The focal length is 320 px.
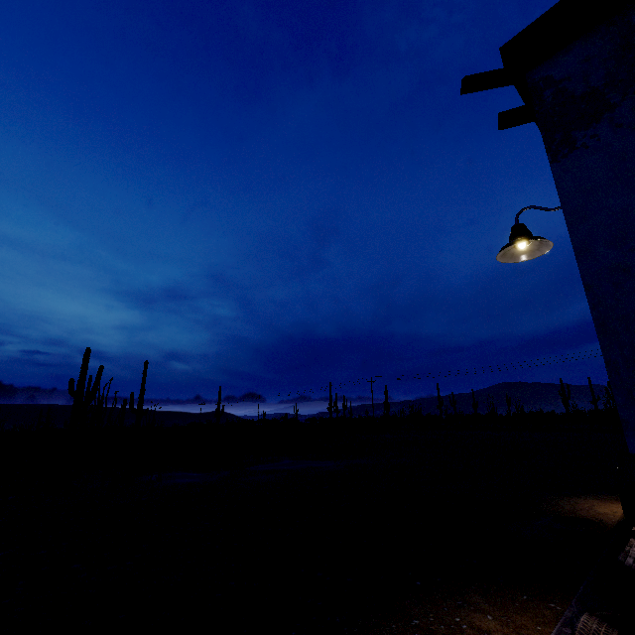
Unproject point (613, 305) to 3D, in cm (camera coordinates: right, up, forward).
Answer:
(147, 6, 158)

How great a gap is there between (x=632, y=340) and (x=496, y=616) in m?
3.26

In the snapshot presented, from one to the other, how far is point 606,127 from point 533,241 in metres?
1.39

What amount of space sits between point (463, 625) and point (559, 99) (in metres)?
4.37

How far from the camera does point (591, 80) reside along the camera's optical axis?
5.97ft

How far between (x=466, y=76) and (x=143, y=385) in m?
45.0

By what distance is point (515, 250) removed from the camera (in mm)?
3154

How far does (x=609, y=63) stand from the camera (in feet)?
5.80

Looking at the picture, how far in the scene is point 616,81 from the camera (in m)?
1.73

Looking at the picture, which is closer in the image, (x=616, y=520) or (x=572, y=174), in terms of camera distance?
(x=572, y=174)

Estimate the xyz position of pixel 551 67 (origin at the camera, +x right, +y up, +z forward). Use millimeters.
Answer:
(1471, 1571, 1999)

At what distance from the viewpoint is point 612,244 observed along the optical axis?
1620mm

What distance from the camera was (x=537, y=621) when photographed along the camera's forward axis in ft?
9.87

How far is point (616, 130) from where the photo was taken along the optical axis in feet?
5.55

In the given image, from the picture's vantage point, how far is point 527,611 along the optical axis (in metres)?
3.19

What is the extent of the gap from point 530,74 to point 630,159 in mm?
934

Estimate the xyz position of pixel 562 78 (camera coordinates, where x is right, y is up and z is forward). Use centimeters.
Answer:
(149, 146, 194)

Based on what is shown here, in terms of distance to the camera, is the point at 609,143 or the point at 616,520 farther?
the point at 616,520

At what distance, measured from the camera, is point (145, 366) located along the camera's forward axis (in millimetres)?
40406

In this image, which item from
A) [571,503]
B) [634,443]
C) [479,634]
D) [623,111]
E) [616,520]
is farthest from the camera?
[571,503]

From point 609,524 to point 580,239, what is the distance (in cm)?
674

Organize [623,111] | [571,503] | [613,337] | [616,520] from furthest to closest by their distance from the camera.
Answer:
[571,503], [616,520], [623,111], [613,337]

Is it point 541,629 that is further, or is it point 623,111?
point 541,629
